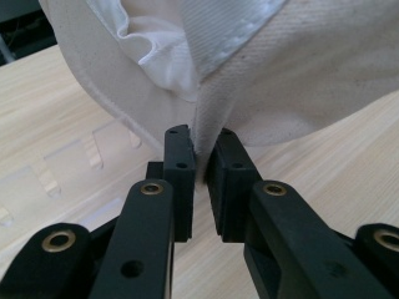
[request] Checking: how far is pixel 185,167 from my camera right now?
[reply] 0.087 meters.
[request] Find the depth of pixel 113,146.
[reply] 0.219 meters.
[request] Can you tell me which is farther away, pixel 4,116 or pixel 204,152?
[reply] Pixel 4,116.
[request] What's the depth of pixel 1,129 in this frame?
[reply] 0.289 meters.
